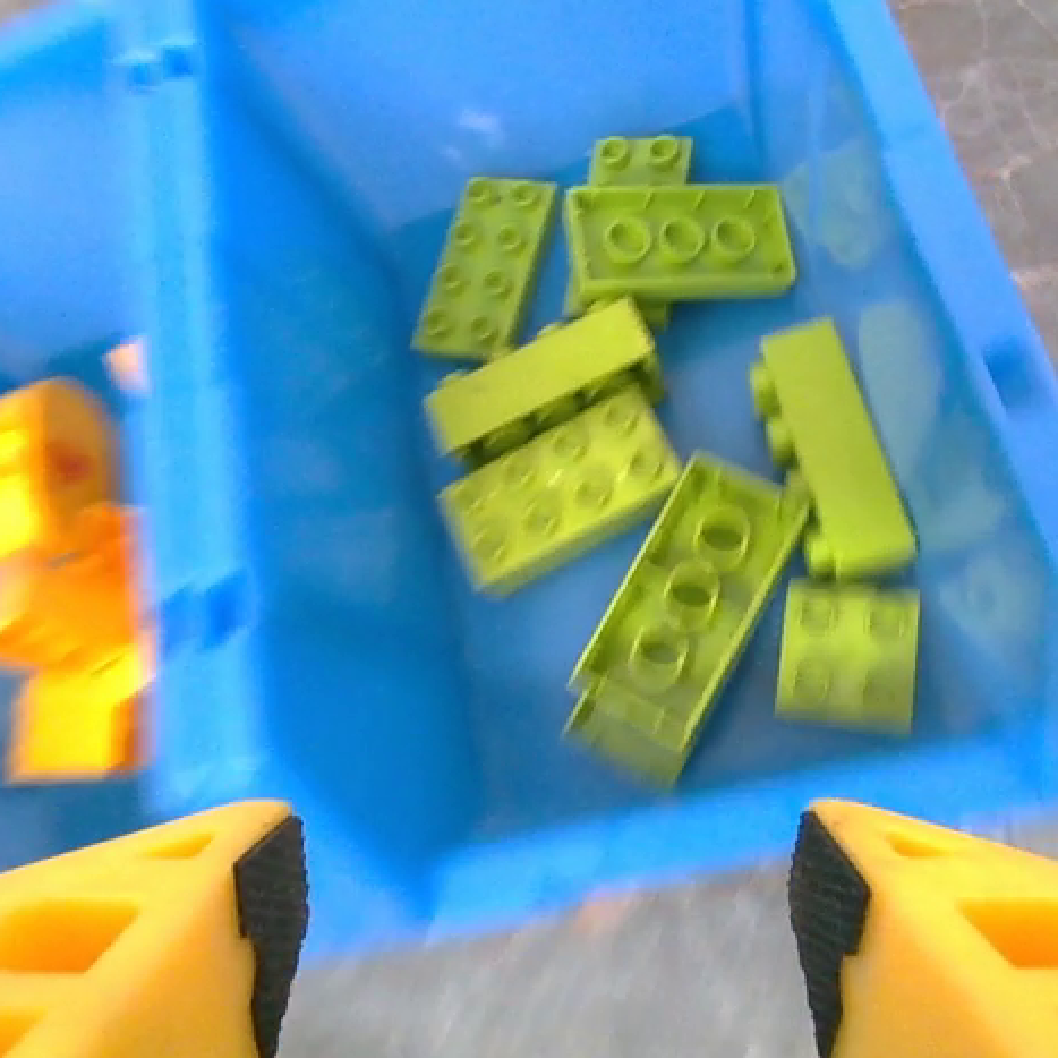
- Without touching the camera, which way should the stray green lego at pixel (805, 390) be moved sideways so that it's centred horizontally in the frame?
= left
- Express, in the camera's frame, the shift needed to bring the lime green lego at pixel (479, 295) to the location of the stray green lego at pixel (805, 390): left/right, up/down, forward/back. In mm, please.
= 87 to the right, 38 down, 59 back
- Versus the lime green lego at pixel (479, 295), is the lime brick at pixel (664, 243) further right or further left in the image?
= right
